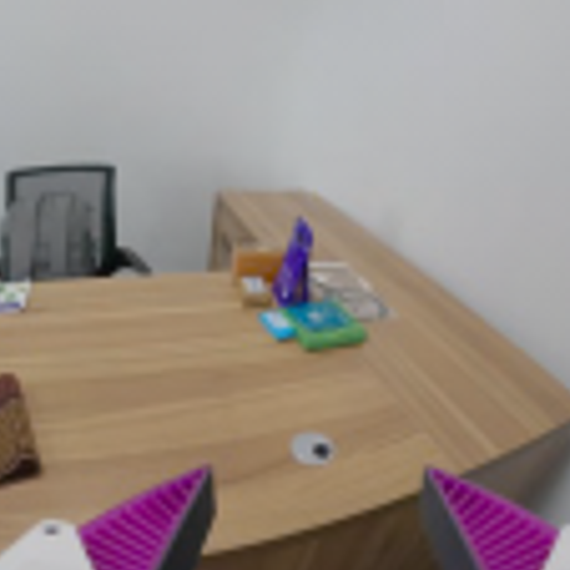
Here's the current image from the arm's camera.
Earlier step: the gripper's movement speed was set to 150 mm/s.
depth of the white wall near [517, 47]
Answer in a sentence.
The distance between the camera and the white wall near [517, 47] comes out to 99.7 cm.

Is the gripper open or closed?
It is open.

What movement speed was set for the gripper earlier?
The gripper's movement speed was set to 150 mm/s.

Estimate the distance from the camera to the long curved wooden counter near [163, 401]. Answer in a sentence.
In this image, the depth of the long curved wooden counter near [163, 401] is roughly 67.9 cm.

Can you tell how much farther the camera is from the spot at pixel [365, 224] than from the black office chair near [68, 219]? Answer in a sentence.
The spot at pixel [365, 224] sits deeper in the scene than the black office chair near [68, 219], by 40.6 cm.

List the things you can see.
Wooden desk, office chair, purple upright item, green and blue pack, small light blue item, orange-brown box, small tan box, clear flat item, brown patterned object, round cable hole cover, walls, gripper fingers.

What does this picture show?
A gripper with magenta ribbed fingers is over a wooden desk that has a few colourful items on it, with a dark office chair behind and pale walls around.

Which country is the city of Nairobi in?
Nairobi is in Kenya.

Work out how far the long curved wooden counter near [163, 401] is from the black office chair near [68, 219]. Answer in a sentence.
The long curved wooden counter near [163, 401] and the black office chair near [68, 219] are 89.6 cm apart.

